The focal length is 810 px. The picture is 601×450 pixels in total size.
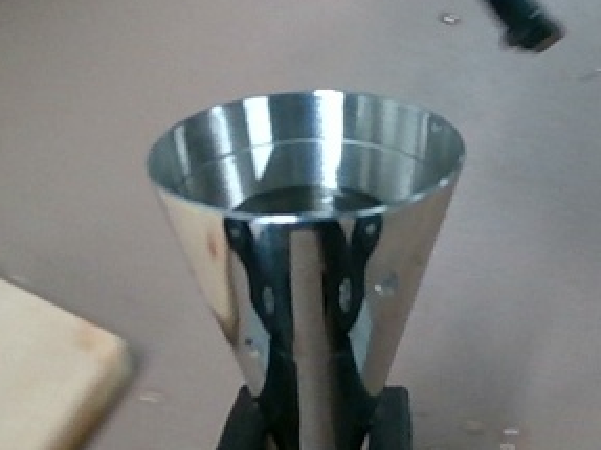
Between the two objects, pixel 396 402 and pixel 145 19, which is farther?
pixel 145 19

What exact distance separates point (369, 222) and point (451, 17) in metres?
0.323

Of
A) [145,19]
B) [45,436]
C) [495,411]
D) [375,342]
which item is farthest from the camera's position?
[145,19]

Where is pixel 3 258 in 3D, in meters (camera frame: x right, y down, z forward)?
(-0.104, 0.011, 0.300)

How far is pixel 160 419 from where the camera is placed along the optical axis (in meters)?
0.266

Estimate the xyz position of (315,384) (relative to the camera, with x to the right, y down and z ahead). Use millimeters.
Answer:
(2, 22, 119)

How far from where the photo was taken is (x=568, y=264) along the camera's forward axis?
0.309 m

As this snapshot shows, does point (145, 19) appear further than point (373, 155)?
Yes

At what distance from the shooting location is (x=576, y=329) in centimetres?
29.2

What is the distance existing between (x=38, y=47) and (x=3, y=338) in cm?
16.1

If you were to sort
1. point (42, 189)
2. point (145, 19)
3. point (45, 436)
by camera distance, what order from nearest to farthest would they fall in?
point (45, 436)
point (42, 189)
point (145, 19)

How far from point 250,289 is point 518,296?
21.0 centimetres

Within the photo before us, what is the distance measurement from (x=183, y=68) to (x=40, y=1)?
0.084 m

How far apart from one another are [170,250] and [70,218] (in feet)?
0.133

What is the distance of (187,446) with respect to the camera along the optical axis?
0.262 meters

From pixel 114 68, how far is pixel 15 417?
0.564ft

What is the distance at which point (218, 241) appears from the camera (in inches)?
4.18

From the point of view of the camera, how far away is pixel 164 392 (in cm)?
27.2

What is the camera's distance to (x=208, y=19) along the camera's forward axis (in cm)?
38.9

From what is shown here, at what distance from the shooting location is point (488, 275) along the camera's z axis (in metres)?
0.305

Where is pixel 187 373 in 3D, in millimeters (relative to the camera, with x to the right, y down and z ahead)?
(-36, 48, 276)

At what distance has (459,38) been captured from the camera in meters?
0.390

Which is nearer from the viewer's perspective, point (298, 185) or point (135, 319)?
point (298, 185)
